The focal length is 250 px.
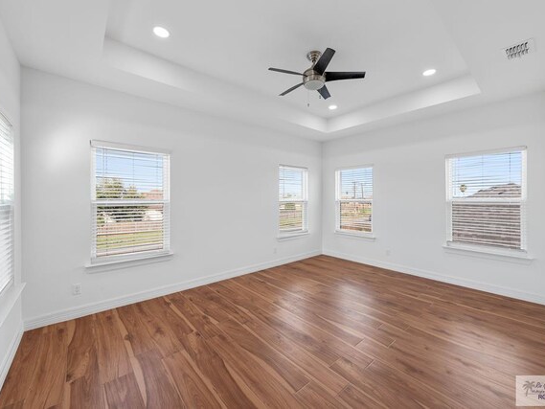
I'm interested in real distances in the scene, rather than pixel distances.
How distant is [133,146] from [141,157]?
18 cm

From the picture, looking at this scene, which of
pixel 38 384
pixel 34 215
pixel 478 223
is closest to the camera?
pixel 38 384

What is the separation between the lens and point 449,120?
388 cm

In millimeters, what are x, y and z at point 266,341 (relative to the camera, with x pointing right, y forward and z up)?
(-50, 2407, -1310)

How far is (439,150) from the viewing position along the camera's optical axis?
3987 mm

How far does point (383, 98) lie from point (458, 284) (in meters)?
3.16

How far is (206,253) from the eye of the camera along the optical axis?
401 centimetres

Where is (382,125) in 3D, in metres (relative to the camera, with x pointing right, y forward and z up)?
(2.03, 4.54, 1.44)

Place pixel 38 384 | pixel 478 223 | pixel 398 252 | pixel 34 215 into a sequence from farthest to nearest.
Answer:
pixel 398 252
pixel 478 223
pixel 34 215
pixel 38 384

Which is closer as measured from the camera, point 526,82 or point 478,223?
point 526,82

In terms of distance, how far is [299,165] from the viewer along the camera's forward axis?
535 centimetres

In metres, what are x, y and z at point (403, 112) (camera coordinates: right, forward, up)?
(2.08, 3.90, 1.45)

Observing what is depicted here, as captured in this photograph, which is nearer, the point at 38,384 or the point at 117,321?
the point at 38,384

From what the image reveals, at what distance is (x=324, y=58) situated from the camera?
97.0 inches

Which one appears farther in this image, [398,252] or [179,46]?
[398,252]

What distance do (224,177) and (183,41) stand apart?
1985 millimetres

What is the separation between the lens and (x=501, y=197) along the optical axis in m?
3.42

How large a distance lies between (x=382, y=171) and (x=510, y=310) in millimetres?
2720

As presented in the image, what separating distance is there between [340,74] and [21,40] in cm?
294

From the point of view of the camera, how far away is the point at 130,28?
8.26 ft

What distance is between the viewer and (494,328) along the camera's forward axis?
2546 mm

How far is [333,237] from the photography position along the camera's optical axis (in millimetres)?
5658

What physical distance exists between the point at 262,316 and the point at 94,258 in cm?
212
